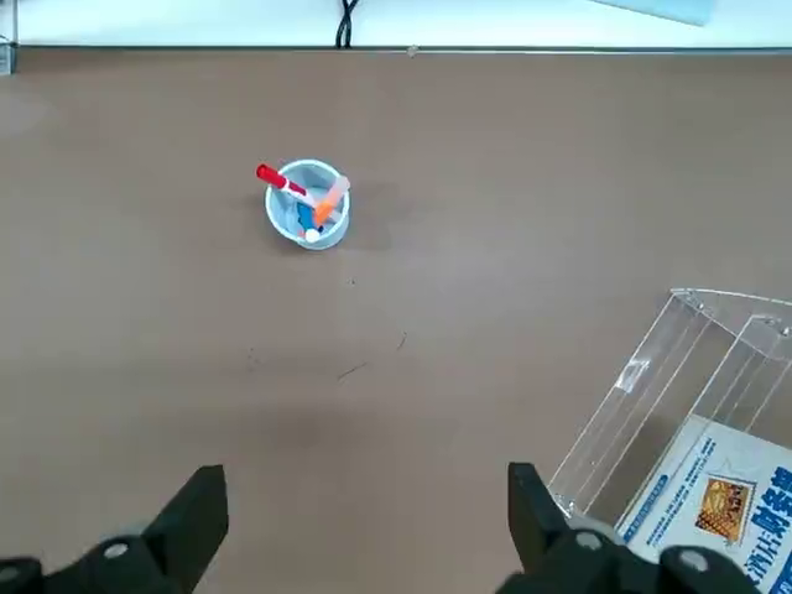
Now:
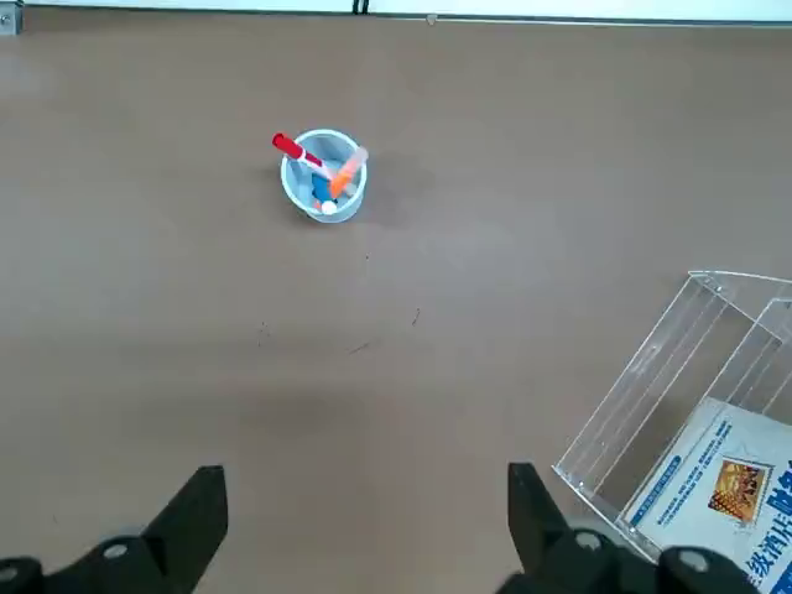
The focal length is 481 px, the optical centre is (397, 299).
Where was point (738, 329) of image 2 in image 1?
[722, 345]
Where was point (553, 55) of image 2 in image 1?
[531, 82]
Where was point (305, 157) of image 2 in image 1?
[288, 187]
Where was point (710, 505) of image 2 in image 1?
[697, 524]
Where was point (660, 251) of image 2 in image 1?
[642, 270]
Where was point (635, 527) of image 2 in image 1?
hidden
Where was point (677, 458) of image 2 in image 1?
[664, 477]
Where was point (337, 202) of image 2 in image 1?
[322, 229]
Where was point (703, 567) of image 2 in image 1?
on the gripper
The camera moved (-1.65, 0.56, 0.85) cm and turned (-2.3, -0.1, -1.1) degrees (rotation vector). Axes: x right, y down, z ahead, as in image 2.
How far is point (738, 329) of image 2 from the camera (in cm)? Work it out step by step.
Match in image 1: (722, 345)
Lens distortion: small
Without the rotation = (722, 345) rotated by (2.3, 0.1, 1.1) degrees = (721, 332)
Disparity in x = 721 − 738 = -17 px
Pixels from centre = 721 − 397 = 324 px
Depth = (focal length × move right − pixels from centre × move ahead) ÷ disparity = (481 × (-1.65) − 324 × 0.85) ÷ (-17) = (-793.65 − 275.4) ÷ (-17) = -1069.05 ÷ (-17) = 62.9 cm
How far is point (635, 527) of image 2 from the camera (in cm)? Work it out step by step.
Match in image 1: hidden, so can't triangulate
Depth ≈ 52.1 cm
